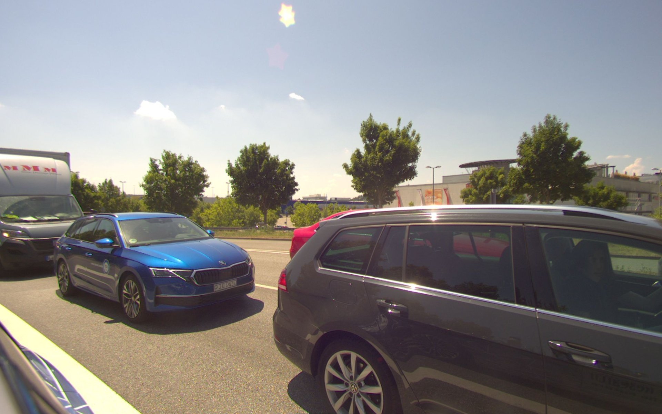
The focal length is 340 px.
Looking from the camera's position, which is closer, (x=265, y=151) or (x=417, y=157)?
(x=417, y=157)

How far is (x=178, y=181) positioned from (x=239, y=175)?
29.3 feet

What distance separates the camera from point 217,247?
5.26 m

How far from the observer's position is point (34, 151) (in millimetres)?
10041

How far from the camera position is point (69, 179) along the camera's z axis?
10195 millimetres

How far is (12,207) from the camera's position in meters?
9.16

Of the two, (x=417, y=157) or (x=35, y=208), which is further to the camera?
(x=417, y=157)

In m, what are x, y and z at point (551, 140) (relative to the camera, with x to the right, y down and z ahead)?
(15.38, -4.30, 23.49)

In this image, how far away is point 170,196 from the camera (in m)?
37.8

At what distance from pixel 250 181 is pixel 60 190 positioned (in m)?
23.9

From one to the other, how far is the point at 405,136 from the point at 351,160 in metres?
4.64

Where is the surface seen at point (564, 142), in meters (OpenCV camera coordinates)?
(16.76, -4.31, 24.12)

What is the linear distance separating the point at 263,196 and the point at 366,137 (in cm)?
1419

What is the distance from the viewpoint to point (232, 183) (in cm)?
3473

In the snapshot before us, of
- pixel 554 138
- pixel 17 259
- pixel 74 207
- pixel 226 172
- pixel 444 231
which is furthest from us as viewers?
pixel 226 172

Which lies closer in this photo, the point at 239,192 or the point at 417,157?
the point at 417,157

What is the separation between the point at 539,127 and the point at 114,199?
58552 millimetres

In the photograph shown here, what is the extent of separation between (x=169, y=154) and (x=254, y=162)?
41.4 feet

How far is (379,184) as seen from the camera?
25.1m

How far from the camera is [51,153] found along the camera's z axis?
34.1 feet

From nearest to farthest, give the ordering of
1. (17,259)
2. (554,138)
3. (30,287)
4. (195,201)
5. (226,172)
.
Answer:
(30,287), (17,259), (554,138), (226,172), (195,201)

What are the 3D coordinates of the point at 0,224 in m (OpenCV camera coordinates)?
(-7.72, 0.43, 8.17)

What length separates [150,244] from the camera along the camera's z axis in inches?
201
